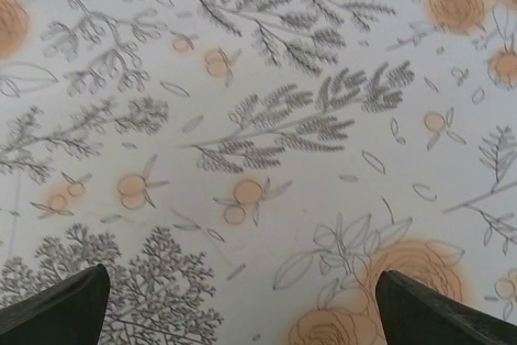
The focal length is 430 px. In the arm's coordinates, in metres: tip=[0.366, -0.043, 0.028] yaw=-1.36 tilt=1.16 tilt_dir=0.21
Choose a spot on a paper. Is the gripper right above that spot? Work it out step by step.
Paper: pixel (251, 137)
Spot straight below the gripper: (240, 288)
Error right in the image ≈ 0.003 m
Error up in the image ≈ 0.064 m
Image right, in the arm's axes = (cos(yaw), sin(yaw)) = (cos(-1.36), sin(-1.36)) = (0.209, -0.978)
Image up, in the arm's axes = (-sin(yaw), cos(yaw)) = (0.978, 0.209)
Move = error right · image right + error up · image up = 0.003 · (0.209, -0.978) + 0.064 · (0.978, 0.209) = (0.063, 0.010) m
New position = tip + move = (0.366, -0.043) + (0.063, 0.010) = (0.429, -0.033) m
Length of the move = √(0.063² + 0.010²) = 0.064 m
Lined up (within 0.02 m)? 0.064 ≥ 0.02, so no
